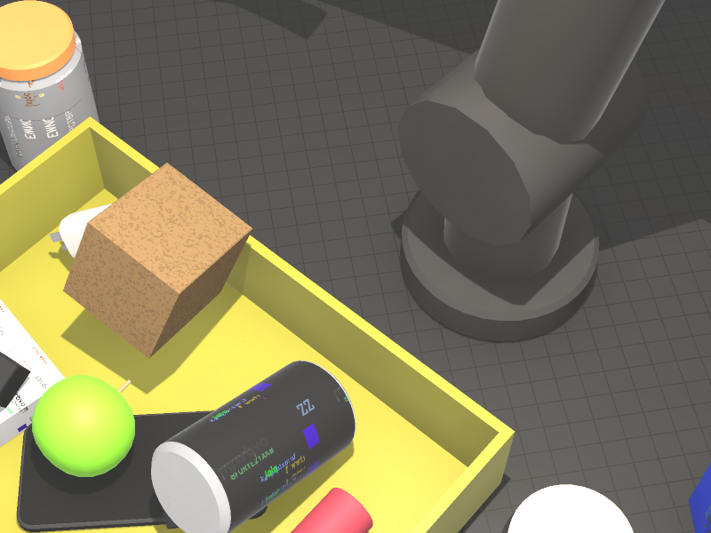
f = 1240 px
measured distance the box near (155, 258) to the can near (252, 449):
5.1 inches
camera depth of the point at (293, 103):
39.4 inches
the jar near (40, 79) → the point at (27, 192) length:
3.1 inches
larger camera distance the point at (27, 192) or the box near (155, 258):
the point at (27, 192)
